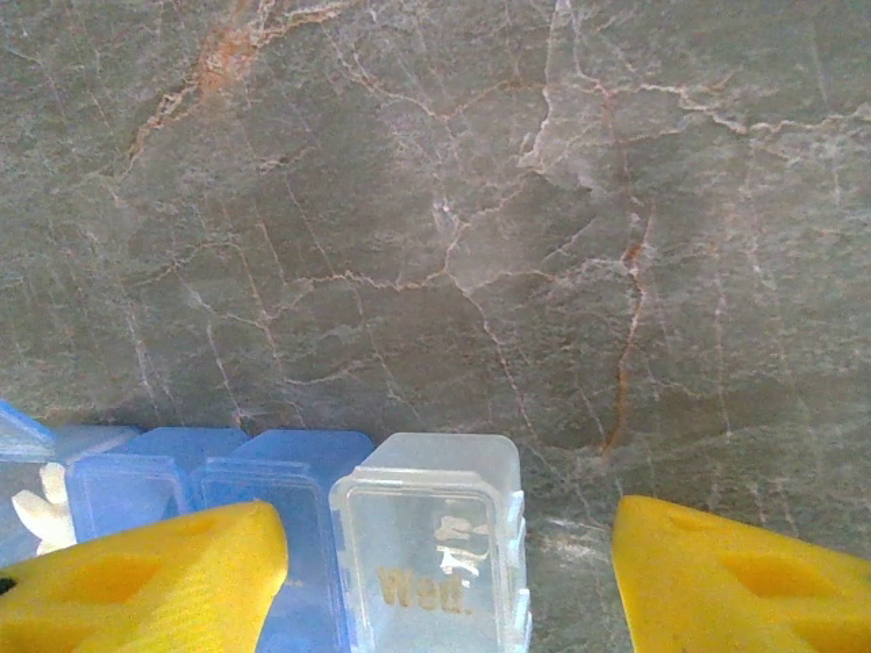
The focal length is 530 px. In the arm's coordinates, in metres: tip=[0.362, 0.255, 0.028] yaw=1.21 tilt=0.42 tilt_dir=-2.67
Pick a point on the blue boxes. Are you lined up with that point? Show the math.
Blue boxes: at (286, 476)
Where the gripper would land: (443, 522)
Error right in the picture ≈ -0.026 m
Error up in the picture ≈ 0.008 m
Picture right, in the arm's axes = (cos(yaw), sin(yaw)) = (cos(1.21), sin(1.21)) = (0.353, 0.936)
Picture up, in the arm's axes = (-sin(yaw), cos(yaw)) = (-0.936, 0.353)
Move = error right × picture right + error up × picture up = -0.026 × (0.353, 0.936) + 0.008 × (-0.936, 0.353) = (-0.017, -0.022) m
New position = tip + move = (0.362, 0.255) + (-0.017, -0.022) = (0.345, 0.233) m
Length of the move = √((-0.017)² + (-0.022)²) = 0.028 m
Lined up (within 0.02 m)? 0.028 ≥ 0.02, so no
